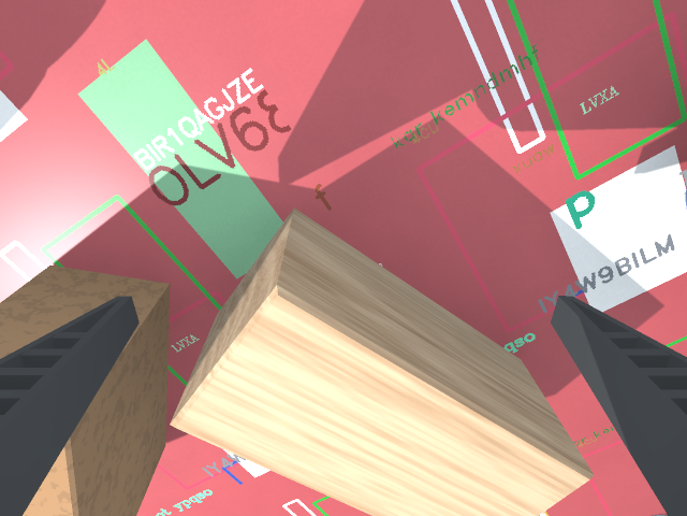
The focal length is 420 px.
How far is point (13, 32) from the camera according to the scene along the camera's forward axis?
0.105m

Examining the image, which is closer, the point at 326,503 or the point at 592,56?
the point at 592,56

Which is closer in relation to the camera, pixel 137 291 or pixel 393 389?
pixel 393 389

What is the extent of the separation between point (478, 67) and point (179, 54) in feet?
0.260

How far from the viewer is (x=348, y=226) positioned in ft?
0.430

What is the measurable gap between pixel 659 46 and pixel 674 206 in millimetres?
50

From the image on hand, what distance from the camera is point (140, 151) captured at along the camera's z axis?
0.119 m

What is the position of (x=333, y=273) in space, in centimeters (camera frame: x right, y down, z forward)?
(-0.3, 0.4, 10.7)

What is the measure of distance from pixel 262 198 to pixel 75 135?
2.12 inches

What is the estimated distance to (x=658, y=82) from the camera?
0.115m

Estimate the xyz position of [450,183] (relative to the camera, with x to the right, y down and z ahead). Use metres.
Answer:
(0.032, -0.023, 0.126)

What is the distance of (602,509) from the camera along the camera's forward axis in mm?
199

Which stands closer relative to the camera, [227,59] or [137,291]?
[227,59]

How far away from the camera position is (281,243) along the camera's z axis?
10.8cm

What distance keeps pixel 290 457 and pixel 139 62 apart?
109mm

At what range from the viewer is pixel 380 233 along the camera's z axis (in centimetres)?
13.3

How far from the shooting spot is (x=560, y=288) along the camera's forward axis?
144mm
